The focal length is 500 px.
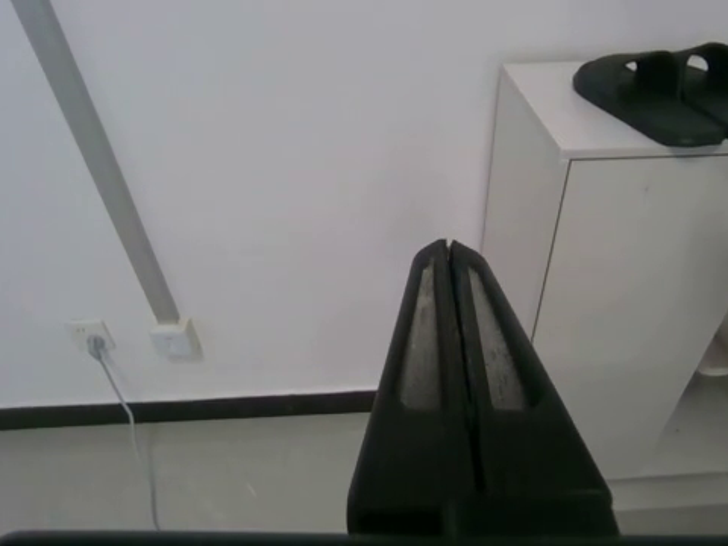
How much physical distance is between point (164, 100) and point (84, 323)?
0.423m

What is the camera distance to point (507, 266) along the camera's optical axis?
58.7 centimetres

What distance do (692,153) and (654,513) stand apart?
2.392 ft

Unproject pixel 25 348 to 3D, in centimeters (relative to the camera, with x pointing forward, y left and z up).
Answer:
(87.5, 57.0, -12.7)

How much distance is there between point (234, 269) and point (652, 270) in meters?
0.571

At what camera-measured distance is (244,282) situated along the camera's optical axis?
78.7 cm

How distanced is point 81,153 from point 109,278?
0.671ft

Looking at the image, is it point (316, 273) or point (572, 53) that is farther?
point (316, 273)

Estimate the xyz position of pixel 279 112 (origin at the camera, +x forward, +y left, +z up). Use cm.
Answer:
(62.6, 10.4, 19.9)

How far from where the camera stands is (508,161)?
0.560 m

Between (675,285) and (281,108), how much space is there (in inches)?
19.45

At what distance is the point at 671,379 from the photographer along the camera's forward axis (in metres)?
0.578

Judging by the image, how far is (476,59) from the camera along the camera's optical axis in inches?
23.09

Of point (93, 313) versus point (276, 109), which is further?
point (93, 313)

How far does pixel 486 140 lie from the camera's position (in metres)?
0.641

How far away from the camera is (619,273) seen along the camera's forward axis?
460 millimetres

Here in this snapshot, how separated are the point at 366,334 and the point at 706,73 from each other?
604 mm

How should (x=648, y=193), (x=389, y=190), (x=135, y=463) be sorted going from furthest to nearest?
(x=135, y=463) > (x=389, y=190) > (x=648, y=193)

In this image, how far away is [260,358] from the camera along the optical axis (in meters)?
0.894

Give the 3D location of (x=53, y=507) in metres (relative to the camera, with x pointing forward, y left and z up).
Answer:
(0.902, 0.543, -0.412)

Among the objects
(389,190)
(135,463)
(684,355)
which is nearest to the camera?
(684,355)

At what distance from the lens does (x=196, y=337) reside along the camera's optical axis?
85.9cm
